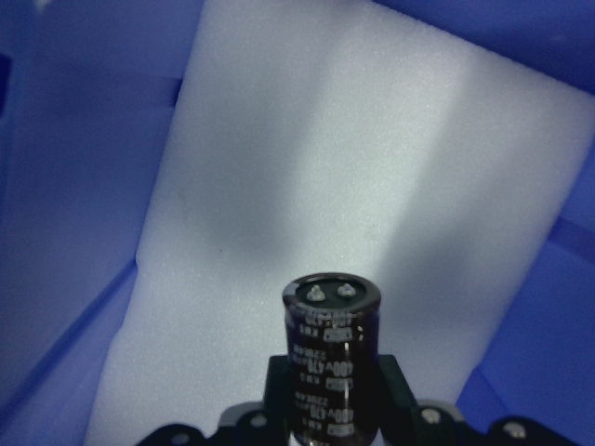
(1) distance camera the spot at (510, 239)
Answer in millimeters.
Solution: 248
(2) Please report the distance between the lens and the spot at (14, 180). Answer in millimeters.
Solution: 114
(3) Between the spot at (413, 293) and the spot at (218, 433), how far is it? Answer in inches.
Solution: 6.7
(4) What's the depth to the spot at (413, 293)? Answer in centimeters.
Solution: 25.3
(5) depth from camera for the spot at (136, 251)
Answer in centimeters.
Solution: 24.0
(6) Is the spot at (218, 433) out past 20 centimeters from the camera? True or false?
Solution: false
